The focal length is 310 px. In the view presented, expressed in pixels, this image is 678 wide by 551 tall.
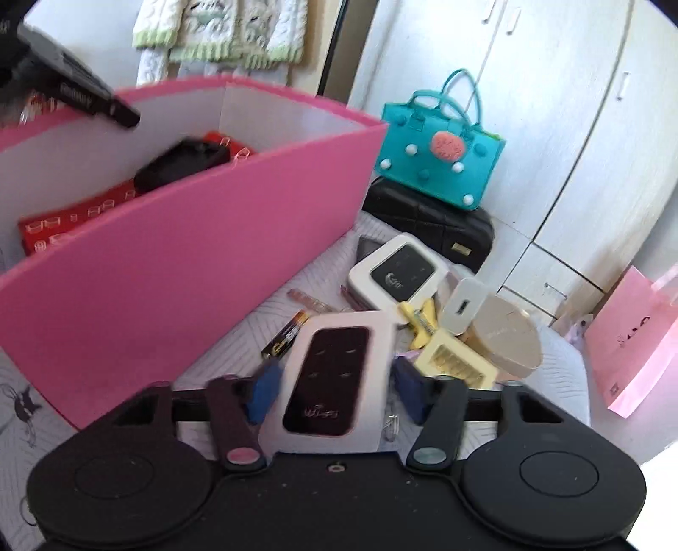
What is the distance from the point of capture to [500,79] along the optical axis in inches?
25.33

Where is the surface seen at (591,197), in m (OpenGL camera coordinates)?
(0.775, 0.289, -0.685)

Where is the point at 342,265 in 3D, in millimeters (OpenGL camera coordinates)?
(6, 23, -263)

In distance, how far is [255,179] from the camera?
0.13 meters

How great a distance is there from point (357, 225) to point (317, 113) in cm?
12.0

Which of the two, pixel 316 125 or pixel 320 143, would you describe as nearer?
pixel 320 143

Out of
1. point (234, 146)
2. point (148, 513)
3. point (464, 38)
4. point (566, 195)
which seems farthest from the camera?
point (566, 195)

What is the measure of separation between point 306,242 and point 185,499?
194 millimetres

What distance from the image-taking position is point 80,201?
0.699ft

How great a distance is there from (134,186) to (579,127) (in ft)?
3.35

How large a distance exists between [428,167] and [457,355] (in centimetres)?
66.7

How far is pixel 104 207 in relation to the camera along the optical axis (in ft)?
0.72

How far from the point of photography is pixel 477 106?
72.2 centimetres

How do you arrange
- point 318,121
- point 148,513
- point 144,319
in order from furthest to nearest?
point 318,121 → point 144,319 → point 148,513

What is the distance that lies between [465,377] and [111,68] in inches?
65.36

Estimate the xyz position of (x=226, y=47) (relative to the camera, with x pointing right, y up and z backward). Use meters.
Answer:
(-0.324, 0.737, -0.691)

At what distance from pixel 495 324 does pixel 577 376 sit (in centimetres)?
13.9

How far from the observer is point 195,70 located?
3.002ft

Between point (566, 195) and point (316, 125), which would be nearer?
point (316, 125)

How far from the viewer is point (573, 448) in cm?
4.9

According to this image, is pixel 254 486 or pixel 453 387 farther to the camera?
pixel 453 387

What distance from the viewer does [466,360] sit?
18.5cm

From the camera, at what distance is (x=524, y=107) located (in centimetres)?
65.5
